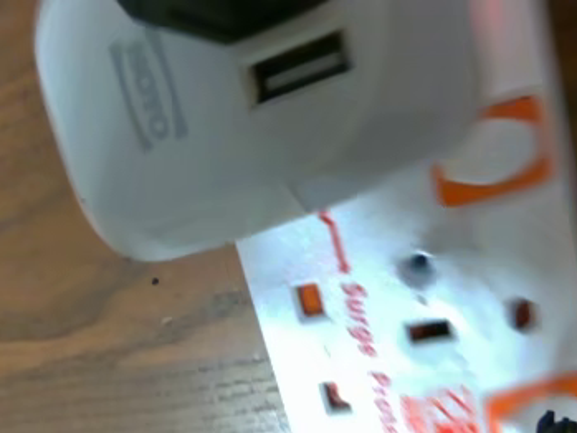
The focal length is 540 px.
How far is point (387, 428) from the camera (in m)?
0.113
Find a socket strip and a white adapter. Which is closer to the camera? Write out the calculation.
Socket strip: at (422, 286), depth ≈ 10.3 cm
White adapter: at (224, 137), depth ≈ 7.5 cm
Comparison: 7.5 < 10.3
Closer: white adapter
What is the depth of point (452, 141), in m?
0.073
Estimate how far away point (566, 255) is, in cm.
9.9
